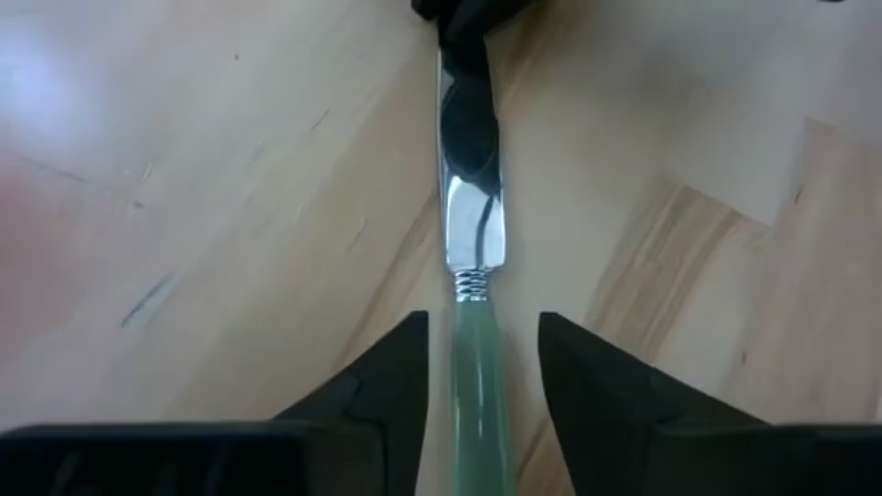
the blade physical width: 1.8 centimeters
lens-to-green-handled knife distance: 13.2 centimeters
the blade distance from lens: 13.5 centimeters
